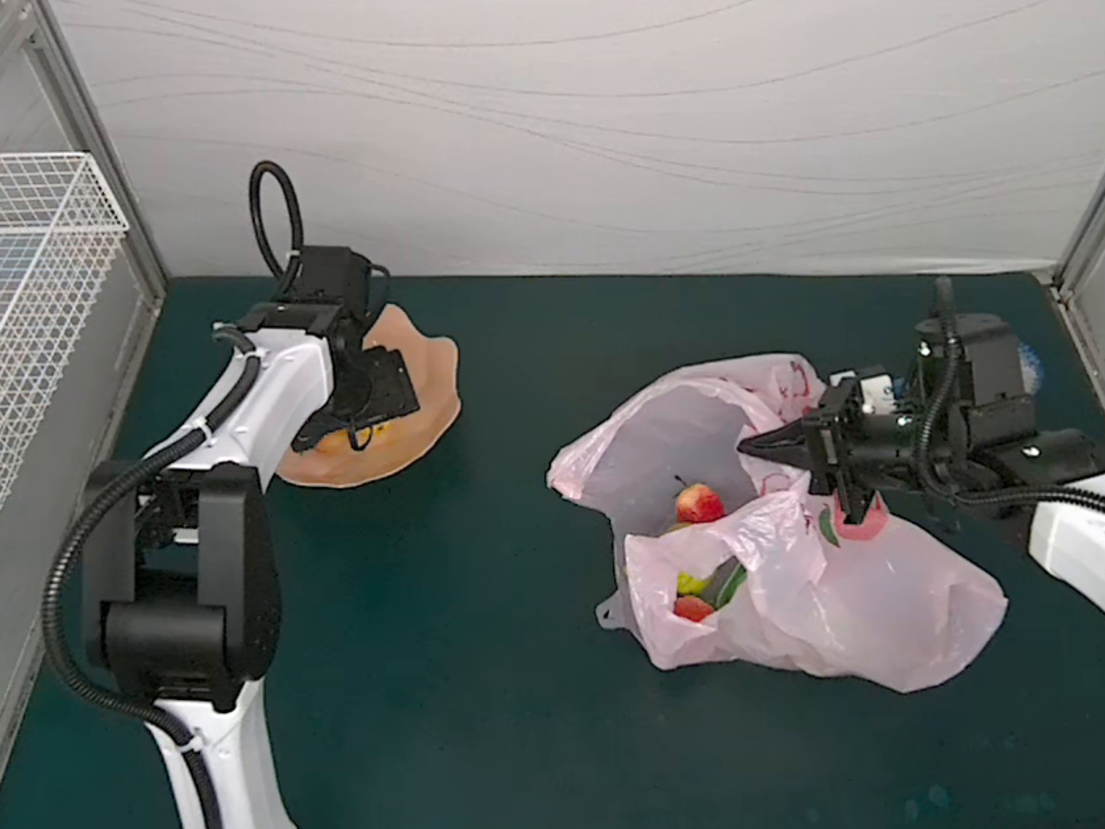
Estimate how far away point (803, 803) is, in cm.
83.1
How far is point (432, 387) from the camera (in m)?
1.094
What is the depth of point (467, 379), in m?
1.077
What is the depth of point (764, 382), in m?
0.870
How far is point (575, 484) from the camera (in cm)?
88.0
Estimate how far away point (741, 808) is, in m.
0.837
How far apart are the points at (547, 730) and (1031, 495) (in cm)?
49.4
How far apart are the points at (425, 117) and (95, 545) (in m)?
0.692
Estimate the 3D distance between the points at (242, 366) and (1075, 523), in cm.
53.9
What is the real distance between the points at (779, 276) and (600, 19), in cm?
43.6
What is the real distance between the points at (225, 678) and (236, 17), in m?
0.724
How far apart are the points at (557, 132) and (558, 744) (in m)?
0.661
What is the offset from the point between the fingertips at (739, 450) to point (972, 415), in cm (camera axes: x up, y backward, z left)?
3.7, 15.4, -13.2
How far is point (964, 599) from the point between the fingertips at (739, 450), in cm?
23.8
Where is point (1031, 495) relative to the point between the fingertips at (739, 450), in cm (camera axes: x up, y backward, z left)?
-0.8, 22.1, -14.1
